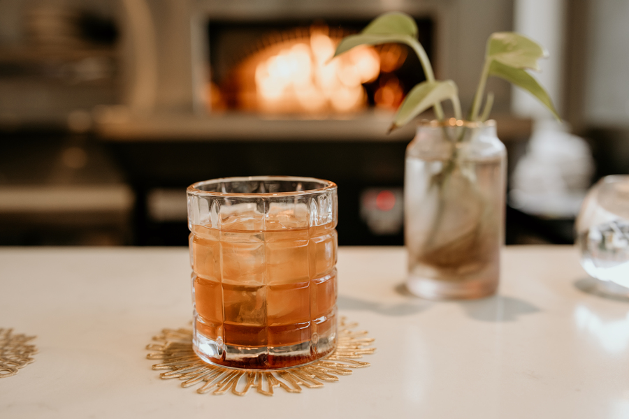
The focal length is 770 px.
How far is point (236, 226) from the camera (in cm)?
41.5
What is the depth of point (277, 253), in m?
0.42
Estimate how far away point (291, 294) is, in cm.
41.8
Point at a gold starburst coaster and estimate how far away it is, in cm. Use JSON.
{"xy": [259, 380], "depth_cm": 40.0}
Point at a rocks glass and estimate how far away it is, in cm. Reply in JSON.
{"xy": [263, 271], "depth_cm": 41.3}
